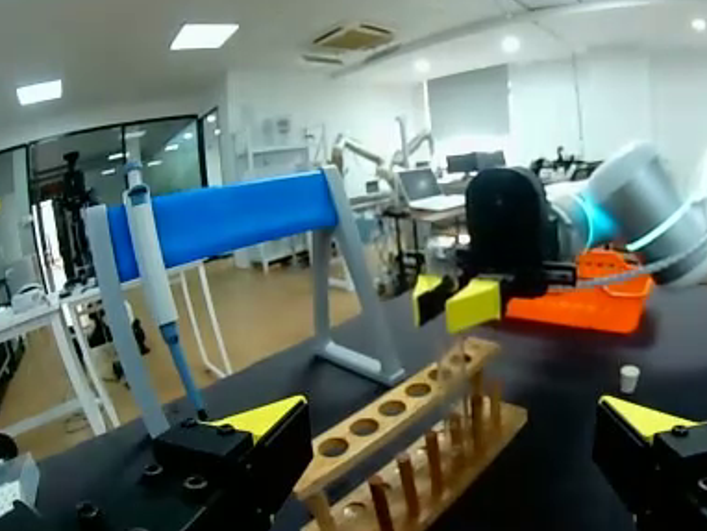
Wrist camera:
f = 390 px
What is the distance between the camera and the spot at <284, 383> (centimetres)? 51.9 centimetres
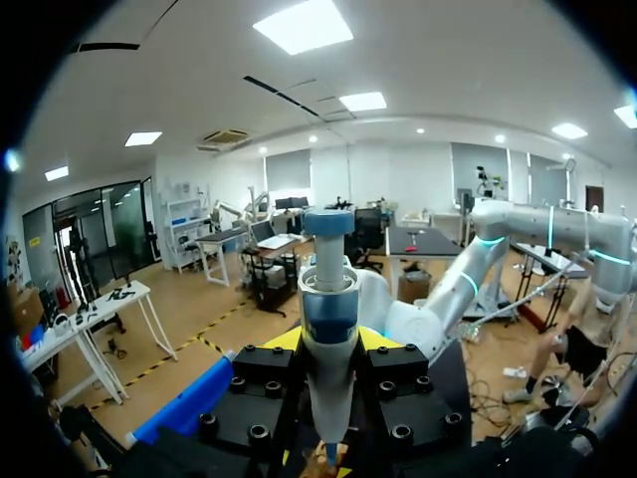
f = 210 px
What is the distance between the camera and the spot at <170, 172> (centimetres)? 353.8 centimetres
